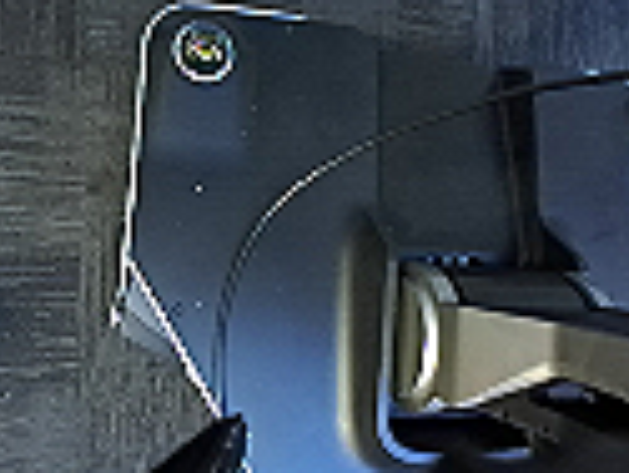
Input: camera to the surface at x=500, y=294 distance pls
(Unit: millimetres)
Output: 366 millimetres
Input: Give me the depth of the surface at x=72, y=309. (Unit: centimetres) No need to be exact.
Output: 62 centimetres
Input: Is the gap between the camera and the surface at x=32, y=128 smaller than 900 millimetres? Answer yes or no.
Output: Yes
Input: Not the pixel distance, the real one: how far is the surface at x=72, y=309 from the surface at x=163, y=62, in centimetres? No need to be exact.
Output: 39 centimetres
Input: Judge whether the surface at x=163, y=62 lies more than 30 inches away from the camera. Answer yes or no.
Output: No
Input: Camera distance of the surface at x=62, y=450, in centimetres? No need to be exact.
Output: 62 centimetres
